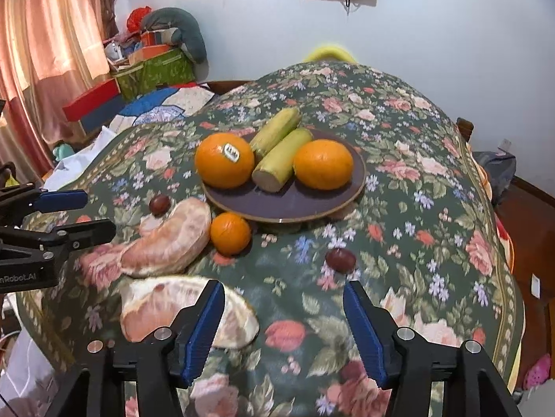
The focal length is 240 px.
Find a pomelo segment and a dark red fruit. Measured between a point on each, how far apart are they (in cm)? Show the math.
Pomelo segment: at (159, 308), depth ≈ 16.0 cm
Dark red fruit: at (339, 259), depth ≈ 19.7 cm
Offset in the image plane ≈ 14.4 cm
Depth offset = 19.7 − 16.0 = 3.7 cm
Straight-line distance = √(offset in the image plane² + depth offset²) = √(14.4² + 3.7²) = 14.9 cm
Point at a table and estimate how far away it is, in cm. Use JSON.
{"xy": [446, 241], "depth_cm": 23.2}
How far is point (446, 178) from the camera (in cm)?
29.7
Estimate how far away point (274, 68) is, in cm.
133.0
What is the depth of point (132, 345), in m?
0.066
